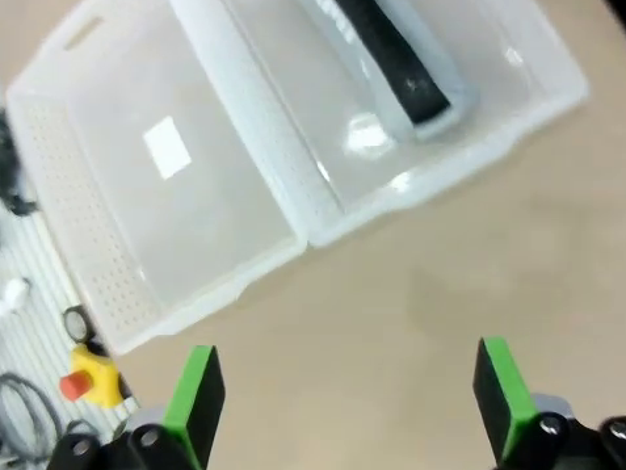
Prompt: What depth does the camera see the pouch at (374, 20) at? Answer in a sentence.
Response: The camera is separated from the pouch at (374, 20) by 10.8 in.

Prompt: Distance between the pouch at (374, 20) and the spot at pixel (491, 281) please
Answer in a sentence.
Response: Taking depth into account, the pouch at (374, 20) and the spot at pixel (491, 281) are 8.6 in apart.

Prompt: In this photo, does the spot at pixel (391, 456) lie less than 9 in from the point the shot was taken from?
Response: no

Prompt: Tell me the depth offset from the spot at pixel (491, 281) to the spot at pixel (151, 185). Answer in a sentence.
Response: Subtracting the depth of the spot at pixel (491, 281) from that of the spot at pixel (151, 185) gives 3.2 in.

